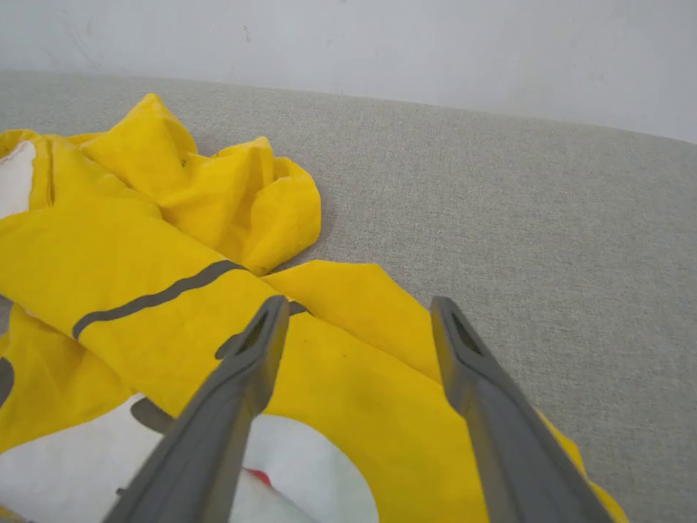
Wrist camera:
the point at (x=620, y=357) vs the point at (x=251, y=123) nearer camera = The point at (x=620, y=357).
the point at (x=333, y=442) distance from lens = 0.123 meters.
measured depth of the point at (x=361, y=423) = 0.127 meters.
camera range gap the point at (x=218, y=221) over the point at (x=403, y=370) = 0.046 meters.
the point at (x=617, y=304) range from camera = 0.194 meters.
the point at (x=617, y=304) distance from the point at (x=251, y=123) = 0.288 meters.
